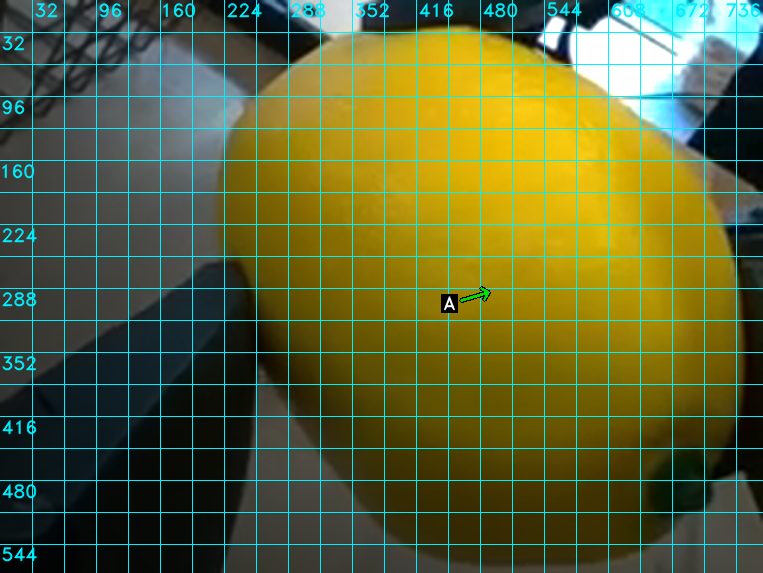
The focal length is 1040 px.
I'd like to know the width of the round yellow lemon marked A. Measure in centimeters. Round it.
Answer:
5 cm wide.
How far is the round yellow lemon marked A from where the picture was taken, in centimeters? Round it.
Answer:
Close to 9 cm.
